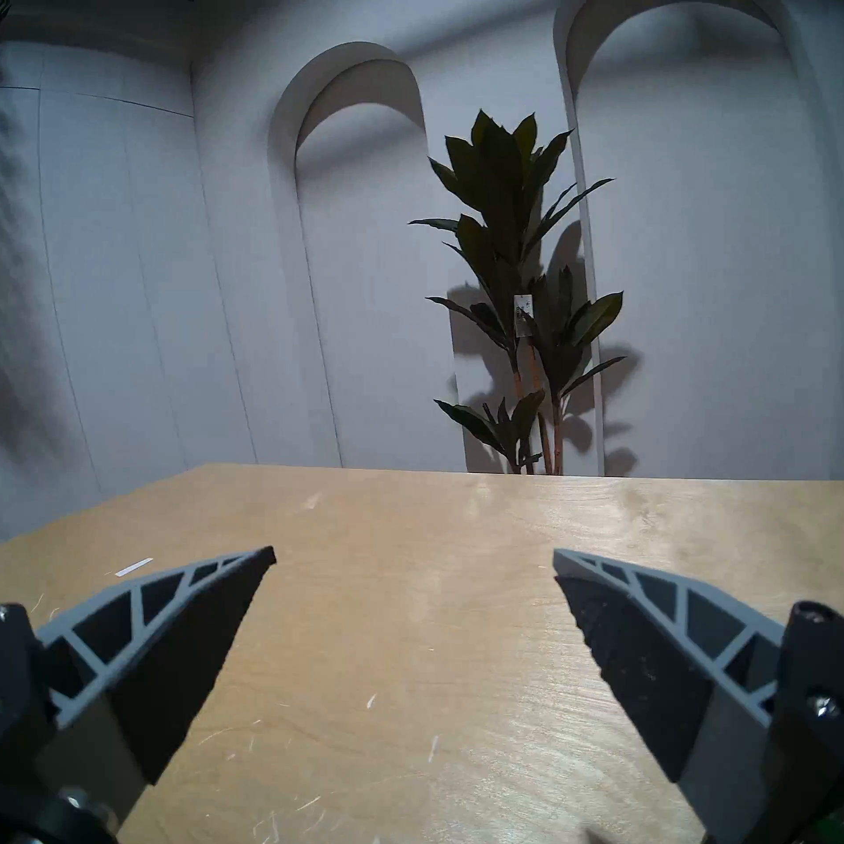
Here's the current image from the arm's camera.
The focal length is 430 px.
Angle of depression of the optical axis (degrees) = 11
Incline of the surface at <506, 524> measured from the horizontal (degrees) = 0
